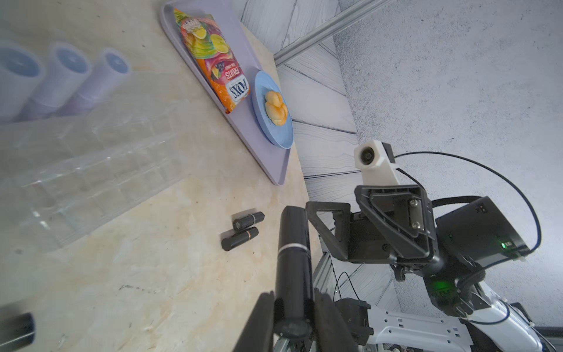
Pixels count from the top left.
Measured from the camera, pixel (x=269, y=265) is 41.7 centimeters away.
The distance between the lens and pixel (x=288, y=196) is 57.3 centimeters.
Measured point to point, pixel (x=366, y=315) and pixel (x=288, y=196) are 32.0 centimeters apart.
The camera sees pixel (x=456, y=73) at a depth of 58.3 centimeters.
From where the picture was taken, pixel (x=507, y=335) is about 31.9 centimeters away.
